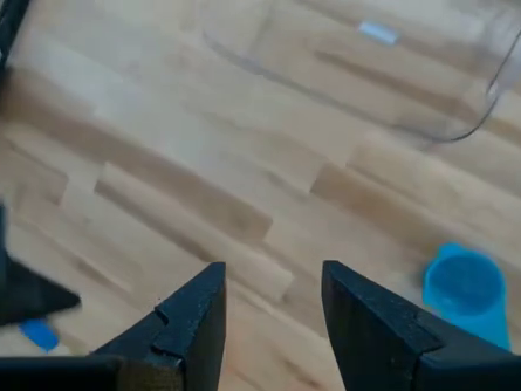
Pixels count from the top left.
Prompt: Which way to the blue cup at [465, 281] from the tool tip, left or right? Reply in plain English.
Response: I'd say right.

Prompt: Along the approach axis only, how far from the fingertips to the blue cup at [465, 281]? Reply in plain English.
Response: Around 21.7 cm forward.

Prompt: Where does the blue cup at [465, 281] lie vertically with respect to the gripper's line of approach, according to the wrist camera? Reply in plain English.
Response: It's 13.2 cm down.

